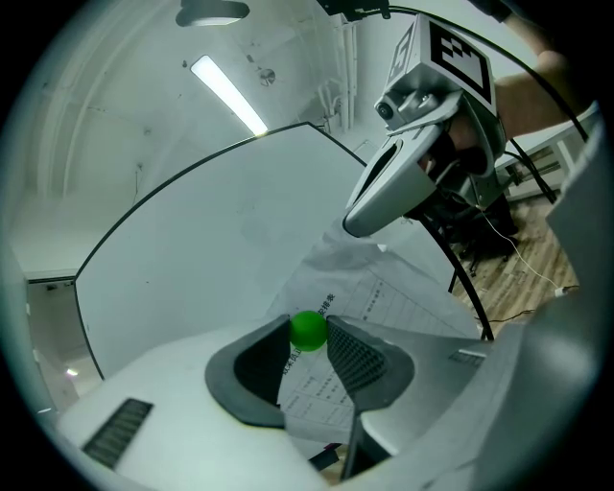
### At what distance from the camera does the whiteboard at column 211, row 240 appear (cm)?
It's about 30.7cm away.

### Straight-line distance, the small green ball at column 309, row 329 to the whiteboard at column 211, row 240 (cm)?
Just about 31.3cm.

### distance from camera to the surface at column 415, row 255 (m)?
Close to 0.390m.

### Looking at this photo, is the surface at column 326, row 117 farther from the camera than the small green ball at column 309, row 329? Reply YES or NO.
YES.

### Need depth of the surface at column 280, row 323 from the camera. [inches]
Around 3.8in.

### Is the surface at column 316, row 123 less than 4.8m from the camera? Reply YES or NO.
YES.

